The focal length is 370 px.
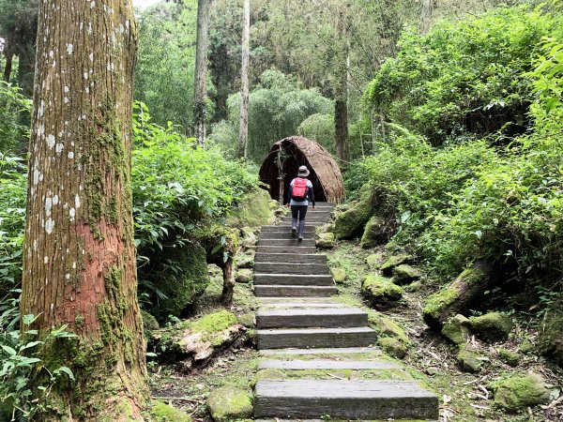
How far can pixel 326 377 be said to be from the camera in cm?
369

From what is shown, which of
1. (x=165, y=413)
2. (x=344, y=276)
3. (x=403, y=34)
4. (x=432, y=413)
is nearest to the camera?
(x=165, y=413)

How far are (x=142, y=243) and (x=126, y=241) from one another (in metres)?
1.18

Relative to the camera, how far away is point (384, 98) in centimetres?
1129

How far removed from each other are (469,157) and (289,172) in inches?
364

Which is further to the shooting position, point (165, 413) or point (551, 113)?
point (551, 113)

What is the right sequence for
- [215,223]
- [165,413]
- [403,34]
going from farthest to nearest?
[403,34] > [215,223] > [165,413]

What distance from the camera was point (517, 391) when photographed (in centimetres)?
334

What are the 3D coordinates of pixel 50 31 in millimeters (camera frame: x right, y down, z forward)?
(-1490, -1157, 2404)

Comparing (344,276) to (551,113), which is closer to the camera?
(551,113)

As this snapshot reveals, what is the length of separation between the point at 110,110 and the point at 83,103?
6.6 inches

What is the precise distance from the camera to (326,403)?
10.6 ft

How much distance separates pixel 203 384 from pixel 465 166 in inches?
228

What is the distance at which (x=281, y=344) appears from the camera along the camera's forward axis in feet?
15.0

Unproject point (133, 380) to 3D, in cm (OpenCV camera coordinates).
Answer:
(-99, 114, 251)

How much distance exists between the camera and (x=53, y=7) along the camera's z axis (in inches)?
94.7

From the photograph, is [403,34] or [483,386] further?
[403,34]

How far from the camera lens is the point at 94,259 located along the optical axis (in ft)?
7.70

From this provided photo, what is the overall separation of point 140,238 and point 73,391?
69.2 inches

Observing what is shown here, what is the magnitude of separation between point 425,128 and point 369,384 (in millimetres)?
7285

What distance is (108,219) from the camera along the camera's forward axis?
246 cm

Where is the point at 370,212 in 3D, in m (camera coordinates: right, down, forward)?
(2.04, 0.03, 8.59)

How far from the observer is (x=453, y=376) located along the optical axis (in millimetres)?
3951
